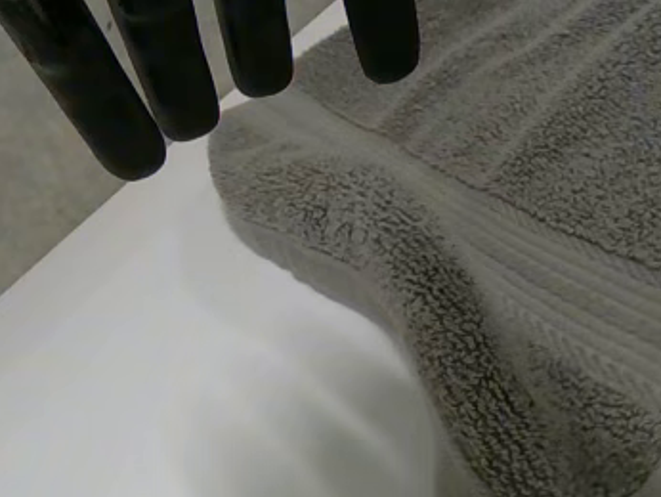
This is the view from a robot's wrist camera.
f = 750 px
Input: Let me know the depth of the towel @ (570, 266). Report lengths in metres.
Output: 0.220
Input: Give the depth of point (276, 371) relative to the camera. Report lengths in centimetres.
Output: 28.2
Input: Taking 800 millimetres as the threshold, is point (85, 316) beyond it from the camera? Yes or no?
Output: no
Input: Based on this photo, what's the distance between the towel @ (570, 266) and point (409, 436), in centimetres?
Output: 7.0
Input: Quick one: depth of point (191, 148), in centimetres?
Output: 60.7
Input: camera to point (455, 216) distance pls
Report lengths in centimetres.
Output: 27.3
